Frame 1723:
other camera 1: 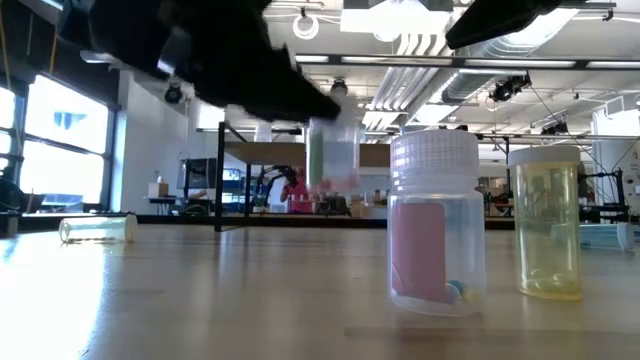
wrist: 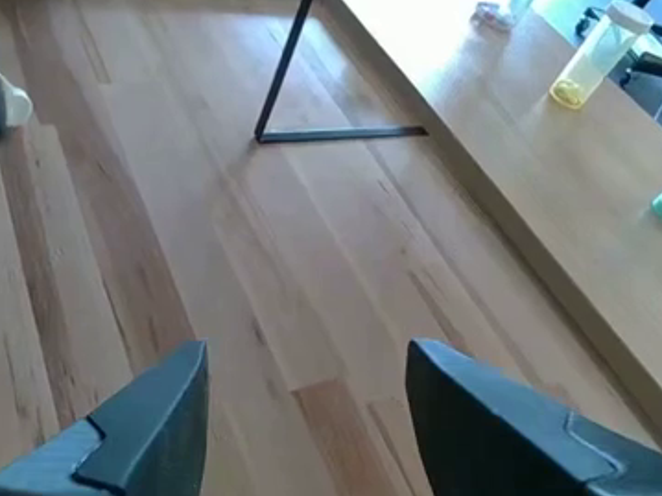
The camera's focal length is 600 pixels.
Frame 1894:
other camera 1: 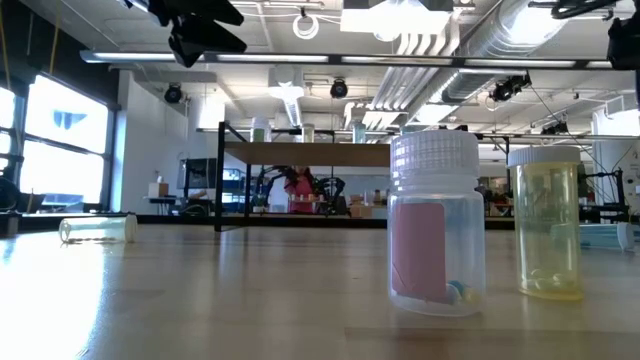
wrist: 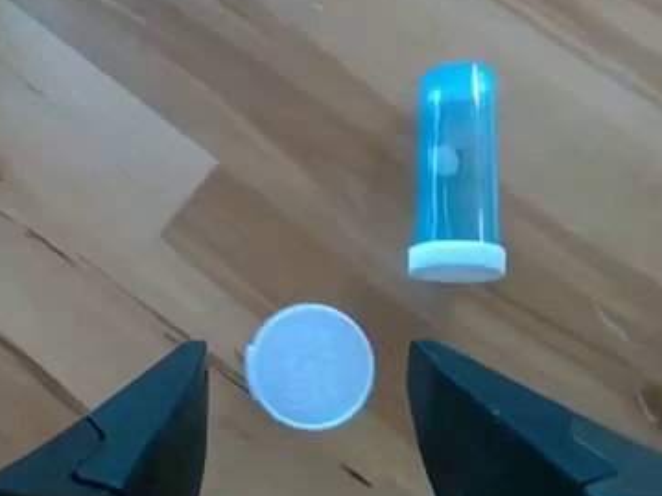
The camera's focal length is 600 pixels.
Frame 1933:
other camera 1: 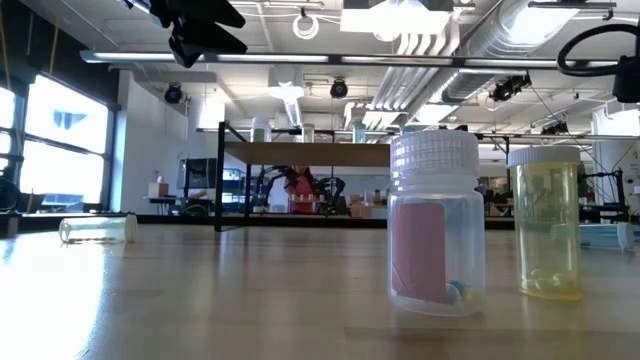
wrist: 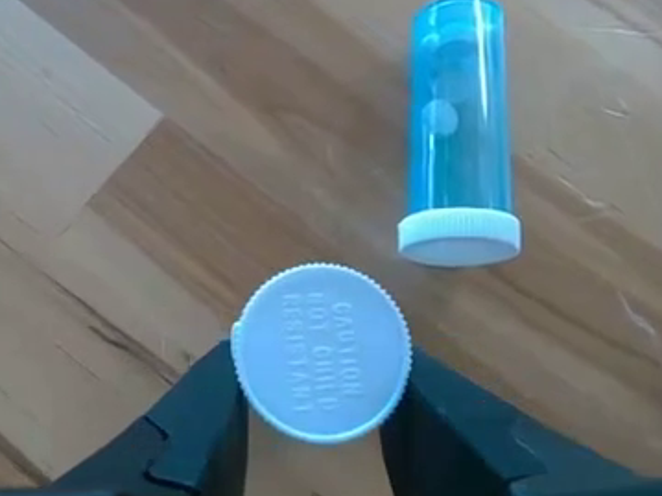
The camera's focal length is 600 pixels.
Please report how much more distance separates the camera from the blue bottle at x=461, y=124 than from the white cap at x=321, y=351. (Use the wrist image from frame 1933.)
55 millimetres.
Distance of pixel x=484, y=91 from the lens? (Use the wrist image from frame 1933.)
144 millimetres.
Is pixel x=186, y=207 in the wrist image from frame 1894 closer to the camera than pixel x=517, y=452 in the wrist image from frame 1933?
No.
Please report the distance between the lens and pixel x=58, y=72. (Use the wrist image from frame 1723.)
468 millimetres.
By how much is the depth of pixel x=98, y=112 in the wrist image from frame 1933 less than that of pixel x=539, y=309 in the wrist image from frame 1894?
36 millimetres.
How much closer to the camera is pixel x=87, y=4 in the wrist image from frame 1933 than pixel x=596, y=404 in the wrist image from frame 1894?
25 millimetres.
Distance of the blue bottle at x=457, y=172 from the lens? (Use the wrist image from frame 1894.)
176 millimetres.
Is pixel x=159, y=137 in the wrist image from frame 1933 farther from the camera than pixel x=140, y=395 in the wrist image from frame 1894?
Yes.
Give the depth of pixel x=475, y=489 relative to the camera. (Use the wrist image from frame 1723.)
83 millimetres.
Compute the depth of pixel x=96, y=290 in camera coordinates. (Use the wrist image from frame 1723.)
352 millimetres.
